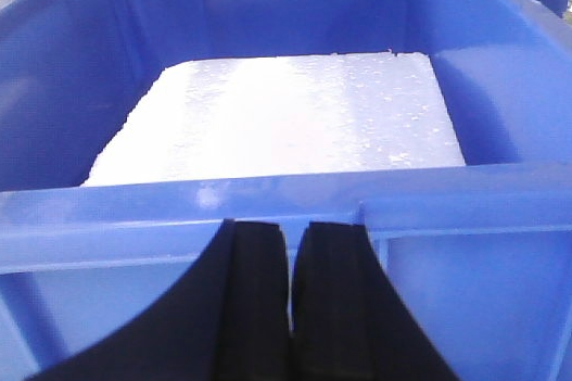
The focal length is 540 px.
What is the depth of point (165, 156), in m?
0.375
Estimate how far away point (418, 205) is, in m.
0.162
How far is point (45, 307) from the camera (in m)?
0.194
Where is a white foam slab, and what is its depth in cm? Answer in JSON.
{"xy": [279, 116], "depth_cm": 41.0}
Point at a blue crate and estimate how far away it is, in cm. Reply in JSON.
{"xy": [267, 199], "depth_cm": 16.1}
